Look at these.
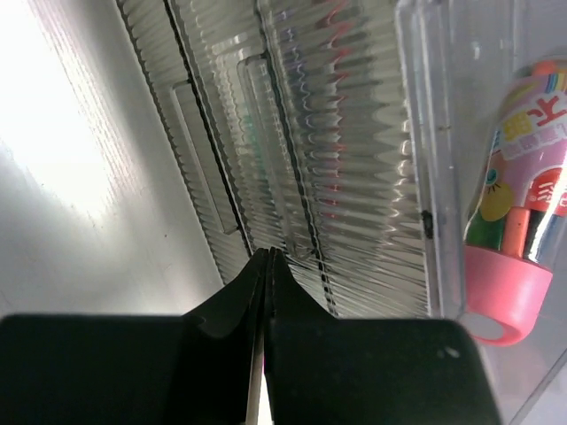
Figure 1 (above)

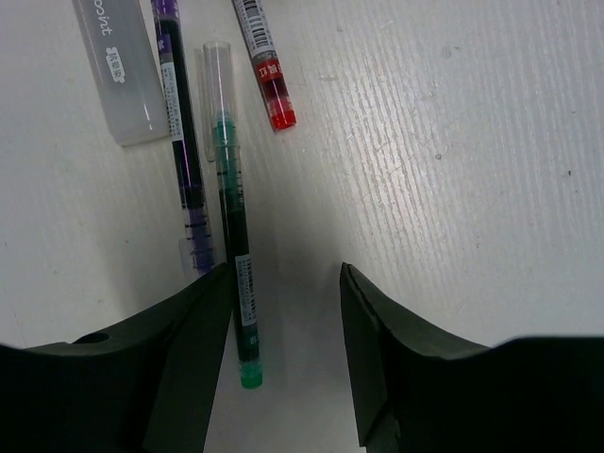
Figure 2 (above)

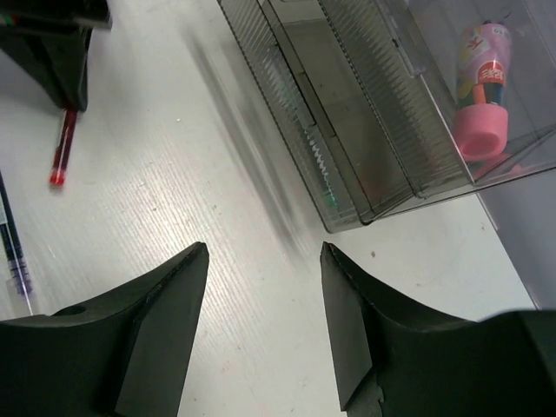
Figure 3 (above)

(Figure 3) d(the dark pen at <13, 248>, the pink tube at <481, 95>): 392 millimetres
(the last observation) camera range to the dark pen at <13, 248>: 244 millimetres
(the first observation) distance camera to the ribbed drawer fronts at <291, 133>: 112 millimetres
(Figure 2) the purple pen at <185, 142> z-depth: 145 millimetres
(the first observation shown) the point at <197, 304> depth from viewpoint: 221 millimetres
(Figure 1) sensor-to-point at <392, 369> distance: 31 millimetres
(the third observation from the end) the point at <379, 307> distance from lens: 122 millimetres
